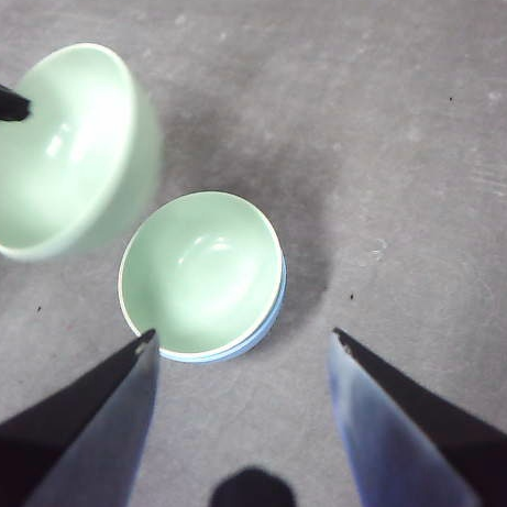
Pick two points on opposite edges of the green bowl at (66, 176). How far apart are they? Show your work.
True size ~ 14.9 cm
Edges: (14, 258), (128, 69)
Apparent size = sqrt((128 - 14)**2 + (258 - 69)**2) = 221 px
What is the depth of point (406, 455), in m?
0.09
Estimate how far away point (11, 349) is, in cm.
47.1
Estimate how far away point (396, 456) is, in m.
0.09
